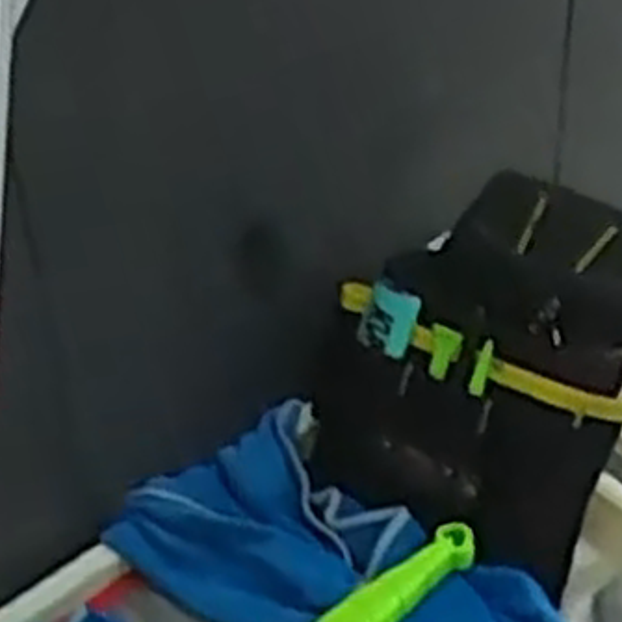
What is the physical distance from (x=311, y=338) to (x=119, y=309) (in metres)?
0.126

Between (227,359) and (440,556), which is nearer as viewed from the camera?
(440,556)

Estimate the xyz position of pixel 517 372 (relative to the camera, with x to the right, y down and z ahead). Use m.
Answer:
(0.113, 0.034, 0.776)

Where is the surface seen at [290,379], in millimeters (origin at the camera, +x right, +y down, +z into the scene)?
(-14, 45, 905)

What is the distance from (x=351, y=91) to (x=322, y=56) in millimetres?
45

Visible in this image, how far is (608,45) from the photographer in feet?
3.160

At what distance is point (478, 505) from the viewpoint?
30.94 inches

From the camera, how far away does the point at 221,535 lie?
81.2 centimetres

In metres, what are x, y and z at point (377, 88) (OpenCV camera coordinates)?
(0.042, -0.142, 0.893)

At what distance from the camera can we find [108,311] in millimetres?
864

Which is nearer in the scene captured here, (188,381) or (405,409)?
(405,409)

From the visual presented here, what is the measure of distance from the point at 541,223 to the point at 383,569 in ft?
0.748

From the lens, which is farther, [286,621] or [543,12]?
[543,12]

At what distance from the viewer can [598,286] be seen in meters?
0.820

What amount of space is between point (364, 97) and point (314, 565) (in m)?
0.303

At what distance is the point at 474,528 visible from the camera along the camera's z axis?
77.9 cm

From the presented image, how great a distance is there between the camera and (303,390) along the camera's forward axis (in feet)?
2.984

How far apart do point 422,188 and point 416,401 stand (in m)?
0.230

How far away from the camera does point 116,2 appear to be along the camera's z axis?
749mm

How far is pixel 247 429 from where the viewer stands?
904 mm

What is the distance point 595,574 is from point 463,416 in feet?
0.411
